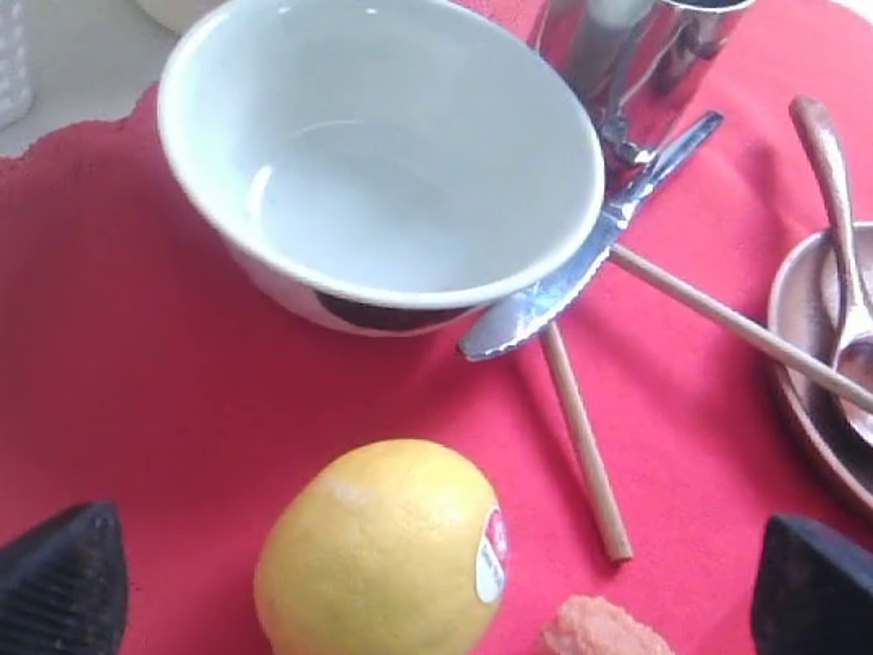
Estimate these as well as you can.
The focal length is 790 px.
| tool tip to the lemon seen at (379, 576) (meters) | 0.04 |
